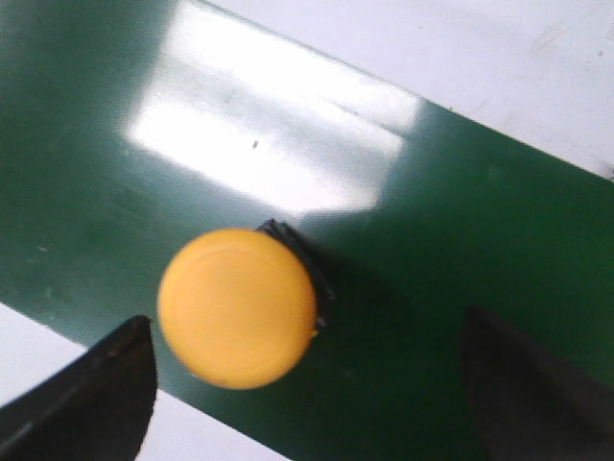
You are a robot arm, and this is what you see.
What is the separation between the fingertips and the yellow button? 2.3 centimeters
